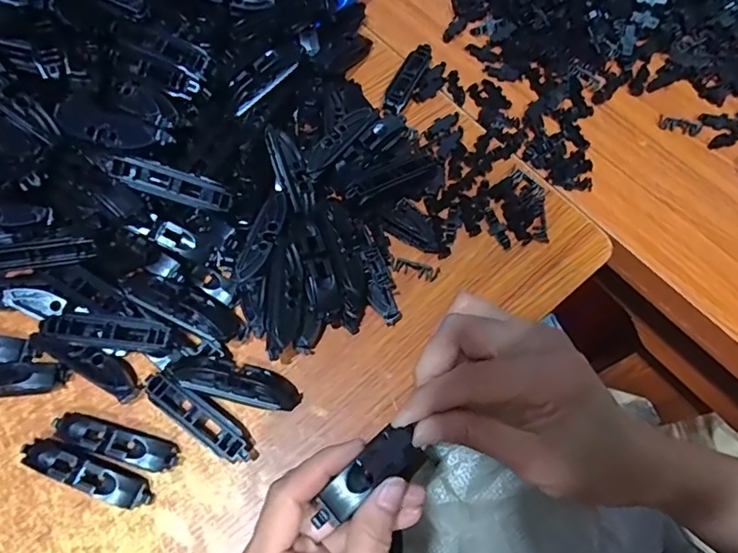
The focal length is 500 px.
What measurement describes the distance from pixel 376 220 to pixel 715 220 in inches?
10.58

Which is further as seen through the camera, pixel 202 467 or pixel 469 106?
pixel 469 106

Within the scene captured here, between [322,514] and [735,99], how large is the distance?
48.7 centimetres

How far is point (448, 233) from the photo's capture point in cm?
37.4

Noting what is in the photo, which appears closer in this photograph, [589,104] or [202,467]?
[202,467]

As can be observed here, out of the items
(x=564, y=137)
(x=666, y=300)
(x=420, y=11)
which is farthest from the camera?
(x=420, y=11)

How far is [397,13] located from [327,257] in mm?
285

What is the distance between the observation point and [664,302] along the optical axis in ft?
1.249

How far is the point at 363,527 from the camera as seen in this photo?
208 mm

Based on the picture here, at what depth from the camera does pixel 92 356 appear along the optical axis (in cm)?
31.9

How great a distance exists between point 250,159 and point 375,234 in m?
0.106

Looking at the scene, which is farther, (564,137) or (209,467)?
(564,137)

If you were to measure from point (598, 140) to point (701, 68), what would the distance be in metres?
0.129

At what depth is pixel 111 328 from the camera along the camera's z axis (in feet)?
1.008

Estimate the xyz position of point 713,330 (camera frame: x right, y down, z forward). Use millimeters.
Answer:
(251, 40, 362)

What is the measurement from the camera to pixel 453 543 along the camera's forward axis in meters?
0.525

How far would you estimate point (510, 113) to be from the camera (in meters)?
0.427

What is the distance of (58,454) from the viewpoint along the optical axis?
292mm

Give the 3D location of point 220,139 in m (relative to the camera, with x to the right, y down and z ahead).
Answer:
(-0.107, -0.099, 0.357)

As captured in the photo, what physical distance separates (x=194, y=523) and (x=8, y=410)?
143 millimetres

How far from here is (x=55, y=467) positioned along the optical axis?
0.949 ft

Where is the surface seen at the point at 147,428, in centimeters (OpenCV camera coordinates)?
(-14.1, 9.7, 31.6)

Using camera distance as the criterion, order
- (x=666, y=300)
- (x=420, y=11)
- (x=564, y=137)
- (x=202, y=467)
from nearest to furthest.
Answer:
(x=202, y=467), (x=666, y=300), (x=564, y=137), (x=420, y=11)
